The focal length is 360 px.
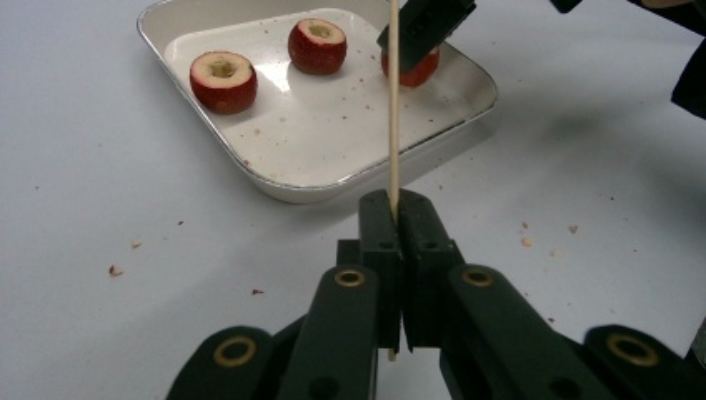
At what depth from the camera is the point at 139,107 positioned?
166 millimetres

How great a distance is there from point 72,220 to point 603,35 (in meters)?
0.401

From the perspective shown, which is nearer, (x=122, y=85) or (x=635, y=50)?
(x=122, y=85)

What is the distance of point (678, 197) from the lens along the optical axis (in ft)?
0.642

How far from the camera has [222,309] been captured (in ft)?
0.388

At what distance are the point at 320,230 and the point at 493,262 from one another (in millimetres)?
72

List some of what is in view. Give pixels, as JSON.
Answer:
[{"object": "tray", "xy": [275, 177]}, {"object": "thin wooden skewer", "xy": [395, 109]}]

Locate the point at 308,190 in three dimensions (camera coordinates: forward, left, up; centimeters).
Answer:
(13.1, 1.6, 0.3)

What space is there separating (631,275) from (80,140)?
24.2 cm

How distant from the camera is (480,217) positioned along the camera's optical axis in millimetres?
162

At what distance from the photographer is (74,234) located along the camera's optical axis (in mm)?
125

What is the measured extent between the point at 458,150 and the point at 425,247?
0.412ft

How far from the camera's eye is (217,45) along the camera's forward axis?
20.1cm

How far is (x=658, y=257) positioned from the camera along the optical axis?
16.6 cm

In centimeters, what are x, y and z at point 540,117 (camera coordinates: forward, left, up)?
(22.0, -11.4, 5.1)

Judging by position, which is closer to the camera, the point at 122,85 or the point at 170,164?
the point at 170,164

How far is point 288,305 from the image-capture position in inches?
4.84

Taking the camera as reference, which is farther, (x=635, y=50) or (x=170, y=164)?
(x=635, y=50)
